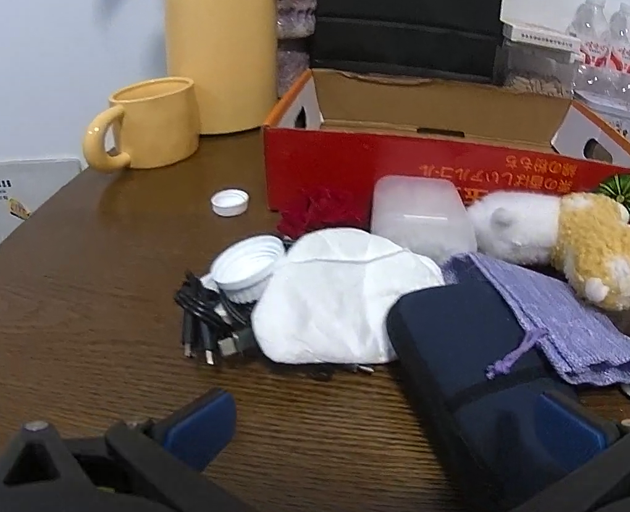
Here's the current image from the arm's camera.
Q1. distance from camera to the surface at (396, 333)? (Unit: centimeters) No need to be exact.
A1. about 21 cm

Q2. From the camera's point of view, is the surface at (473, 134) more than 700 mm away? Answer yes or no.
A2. no

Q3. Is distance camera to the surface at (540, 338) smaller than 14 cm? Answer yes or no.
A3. no

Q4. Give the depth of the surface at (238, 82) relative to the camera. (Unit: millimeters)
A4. about 501 mm

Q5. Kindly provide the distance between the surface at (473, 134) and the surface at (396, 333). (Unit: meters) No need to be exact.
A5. about 0.39 m

